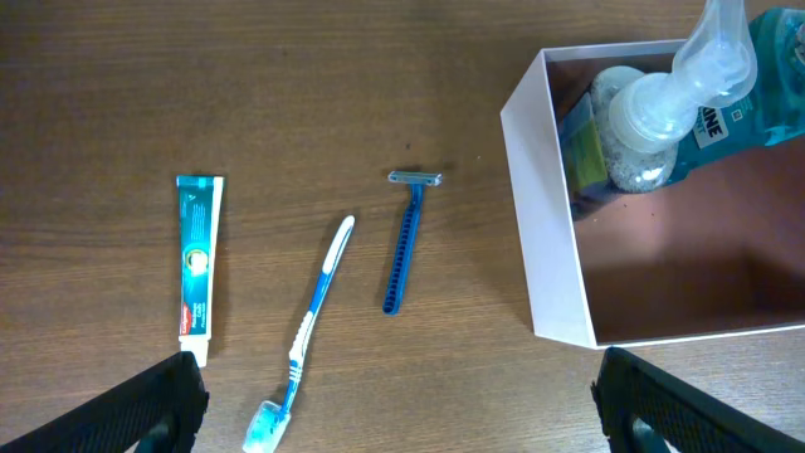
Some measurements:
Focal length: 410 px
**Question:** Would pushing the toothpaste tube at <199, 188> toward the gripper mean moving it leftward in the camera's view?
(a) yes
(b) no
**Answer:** (b) no

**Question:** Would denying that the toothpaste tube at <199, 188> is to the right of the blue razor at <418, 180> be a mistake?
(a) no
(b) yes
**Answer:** (a) no

